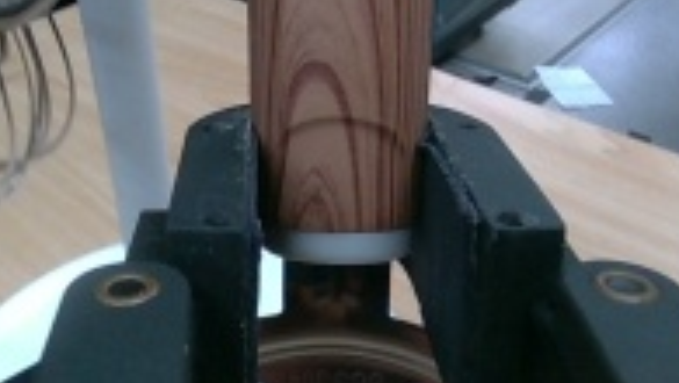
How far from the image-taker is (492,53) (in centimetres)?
201.8

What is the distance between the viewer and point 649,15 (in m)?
2.216

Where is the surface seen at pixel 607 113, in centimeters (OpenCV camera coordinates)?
(62.0, -18.5, 179.1)

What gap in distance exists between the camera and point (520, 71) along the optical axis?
1.951 metres

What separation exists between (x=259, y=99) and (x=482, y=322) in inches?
1.57

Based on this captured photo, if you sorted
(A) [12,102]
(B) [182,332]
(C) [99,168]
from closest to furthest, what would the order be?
(B) [182,332] < (C) [99,168] < (A) [12,102]

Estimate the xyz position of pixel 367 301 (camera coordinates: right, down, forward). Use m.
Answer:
(0.003, 0.014, 0.099)

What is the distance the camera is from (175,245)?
75mm

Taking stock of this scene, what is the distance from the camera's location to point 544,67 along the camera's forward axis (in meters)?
1.960

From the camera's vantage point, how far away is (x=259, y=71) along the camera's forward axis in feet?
0.316

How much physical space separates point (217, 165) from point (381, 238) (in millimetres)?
24

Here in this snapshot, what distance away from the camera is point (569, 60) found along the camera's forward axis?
1997mm

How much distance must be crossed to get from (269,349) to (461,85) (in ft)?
1.569

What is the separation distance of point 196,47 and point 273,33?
20.47 inches

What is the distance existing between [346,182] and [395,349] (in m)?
0.022

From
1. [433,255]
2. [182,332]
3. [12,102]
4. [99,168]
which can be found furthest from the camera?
[12,102]

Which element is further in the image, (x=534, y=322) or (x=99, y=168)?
(x=99, y=168)

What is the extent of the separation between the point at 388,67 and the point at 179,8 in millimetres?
598

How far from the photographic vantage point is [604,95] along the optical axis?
185.8 cm

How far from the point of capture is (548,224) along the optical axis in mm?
77

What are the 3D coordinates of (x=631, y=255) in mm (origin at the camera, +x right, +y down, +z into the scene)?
(152, 33, 409)

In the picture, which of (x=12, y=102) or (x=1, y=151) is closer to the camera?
(x=1, y=151)

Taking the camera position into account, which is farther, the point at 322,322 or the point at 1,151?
the point at 1,151
